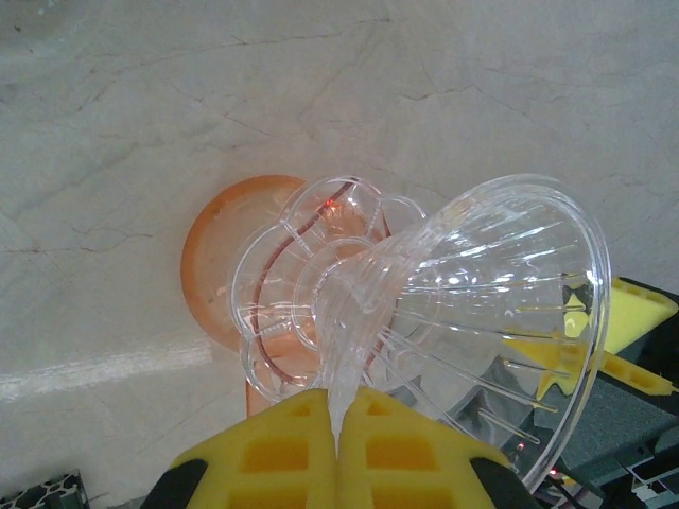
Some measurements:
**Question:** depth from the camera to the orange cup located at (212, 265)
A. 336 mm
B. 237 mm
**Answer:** B.

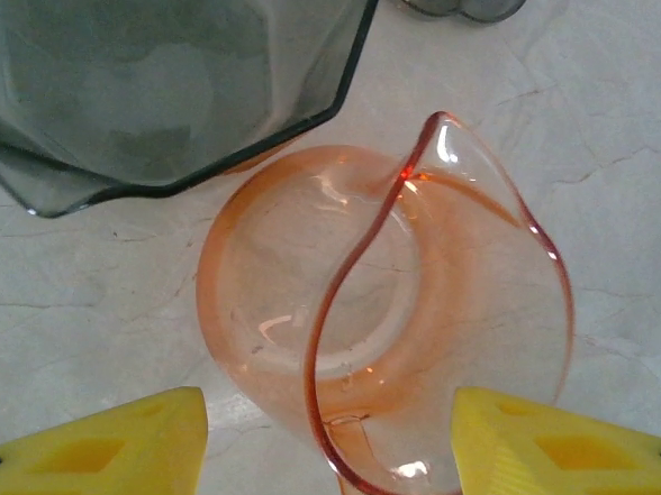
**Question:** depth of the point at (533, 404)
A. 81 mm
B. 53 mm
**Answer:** A.

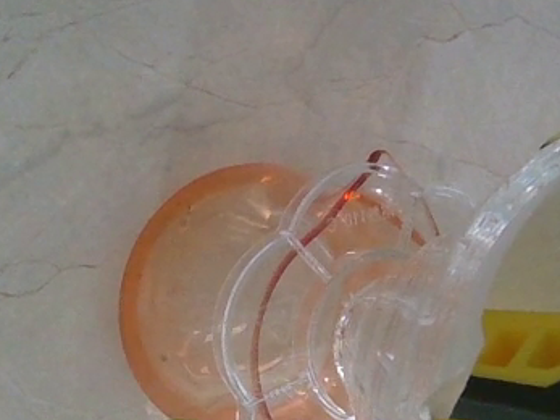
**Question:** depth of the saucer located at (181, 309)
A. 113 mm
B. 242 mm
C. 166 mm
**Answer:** B.

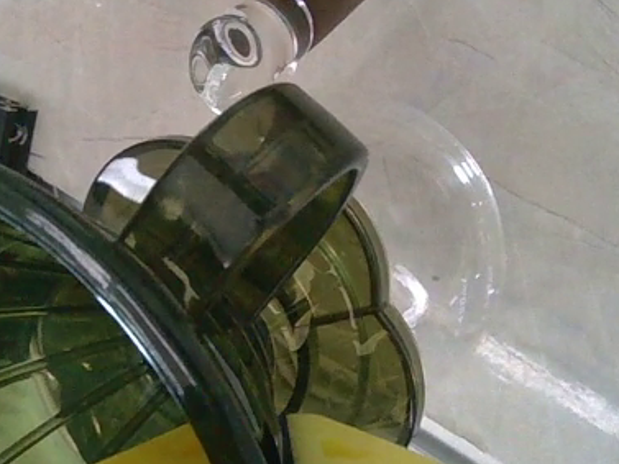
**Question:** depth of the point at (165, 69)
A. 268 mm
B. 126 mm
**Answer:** A.

